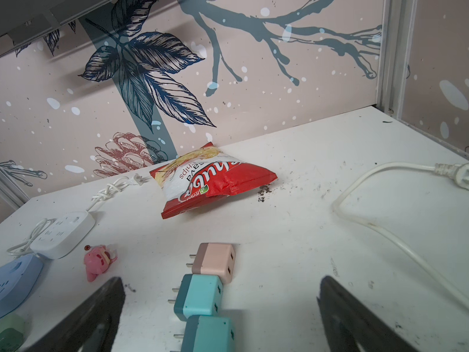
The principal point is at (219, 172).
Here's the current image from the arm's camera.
Please report the offset of the teal plug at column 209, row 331 from the fingertips as a signed x, y, z triple in cm along the camera axes x right, y down, z forward. Answer: (-1.0, 8.8, 8.9)
